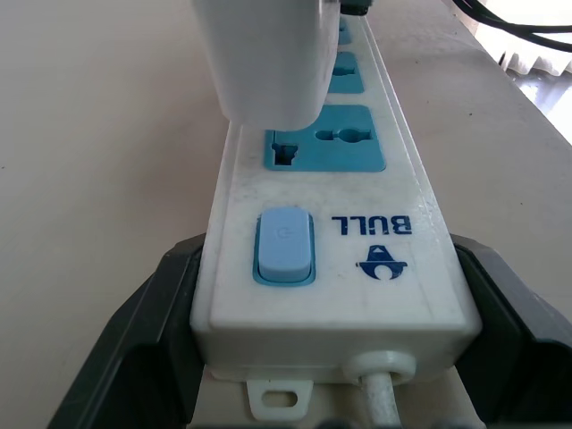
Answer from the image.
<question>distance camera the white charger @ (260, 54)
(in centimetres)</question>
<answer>6.4 centimetres</answer>
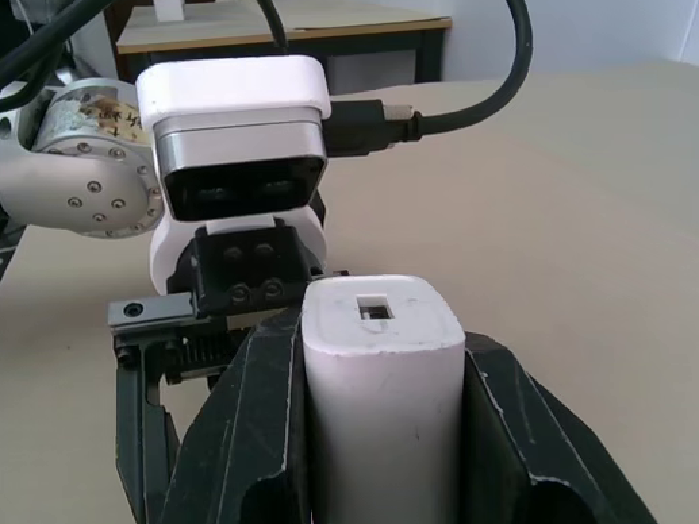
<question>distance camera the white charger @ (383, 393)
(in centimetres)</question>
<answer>6.8 centimetres</answer>
